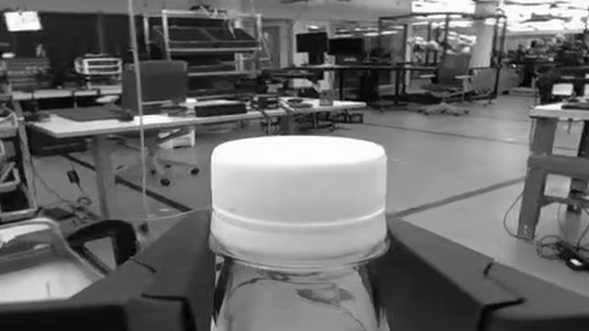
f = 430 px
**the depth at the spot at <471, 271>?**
3.0 inches.

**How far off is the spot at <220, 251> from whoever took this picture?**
3.6 inches.

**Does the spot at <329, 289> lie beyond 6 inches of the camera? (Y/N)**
N.

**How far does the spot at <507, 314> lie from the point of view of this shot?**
2.5 inches.

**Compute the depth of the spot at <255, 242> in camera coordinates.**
3.4 inches.

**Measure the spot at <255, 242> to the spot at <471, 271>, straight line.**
1.5 inches.

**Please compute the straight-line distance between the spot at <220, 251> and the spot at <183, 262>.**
0.7 inches.

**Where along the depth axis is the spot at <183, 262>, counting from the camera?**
2.9 inches.

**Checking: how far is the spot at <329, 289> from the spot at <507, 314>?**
1.3 inches.

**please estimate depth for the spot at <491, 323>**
2.7 inches.

